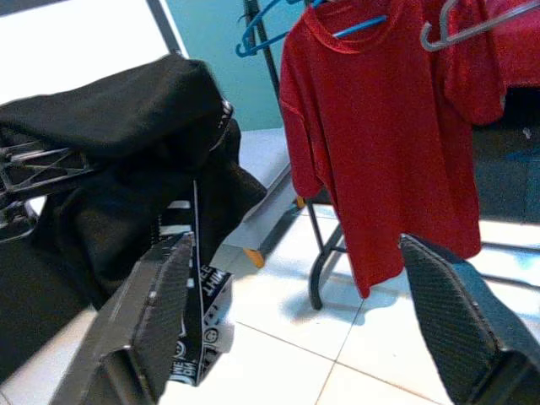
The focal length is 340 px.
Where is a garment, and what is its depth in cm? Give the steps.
Position in the image: (380, 110)
Edges: (291, 159), (470, 129)
Size in pixels = sqrt((470 - 291)**2 + (159 - 129)**2) = 181 px
True size ~ 35.2 cm
Distance = focal length * true size / size in pixels = 340 * 35.2 / 181 = 66.1 cm
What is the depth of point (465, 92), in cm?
58.3
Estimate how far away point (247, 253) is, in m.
1.16
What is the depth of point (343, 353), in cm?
86.2
